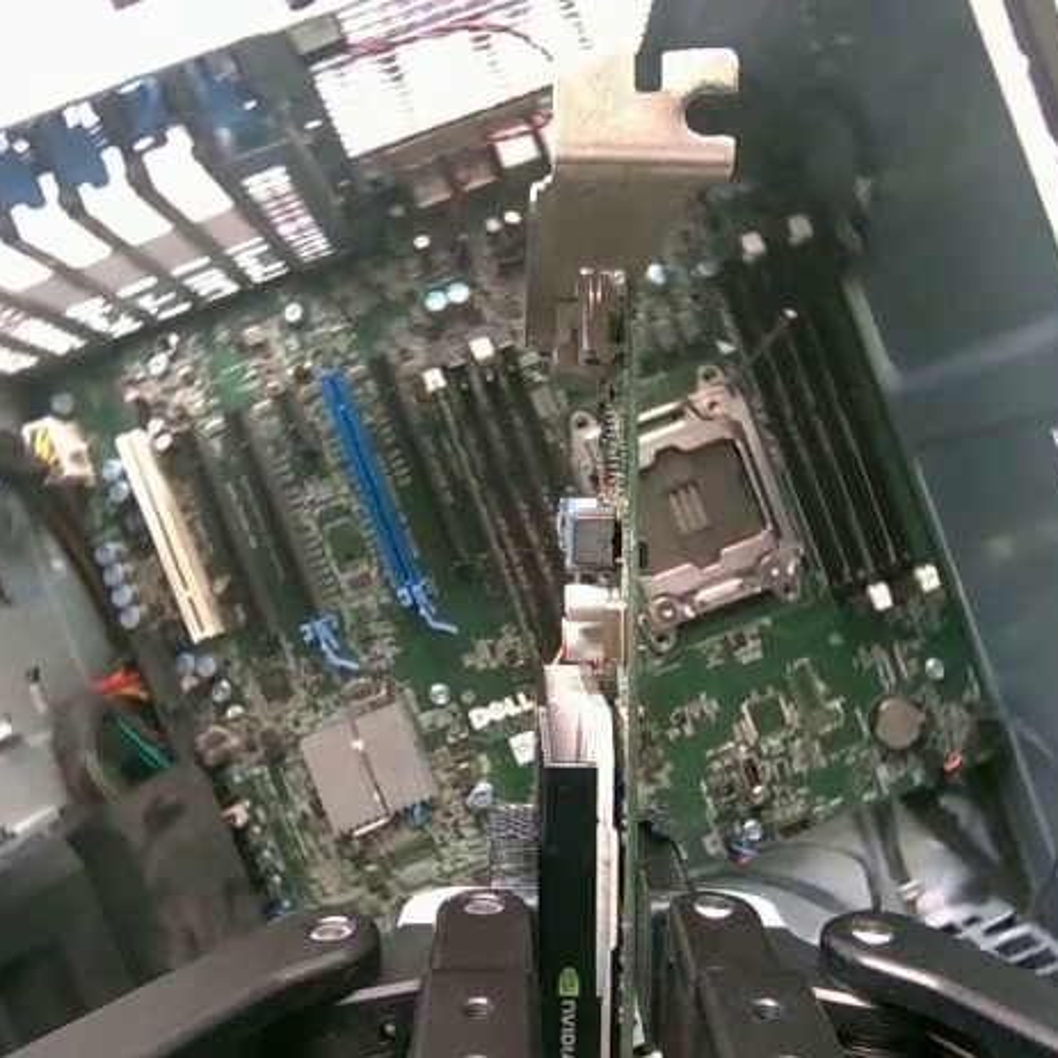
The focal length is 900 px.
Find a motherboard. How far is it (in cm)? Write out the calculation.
Pixel: (330, 467)
Endpoints: (171, 679), (889, 428)
Size in pixels = √((889 − 171)² + (679 − 428)²) = 761 px
Actual size ≈ 30.8 cm
Distance = focal length × actual size ÷ size in pixels = 900 × 30.8 ÷ 761 = 36.4 cm
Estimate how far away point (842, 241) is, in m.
0.353
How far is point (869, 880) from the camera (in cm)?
38.6
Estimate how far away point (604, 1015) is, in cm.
12.1
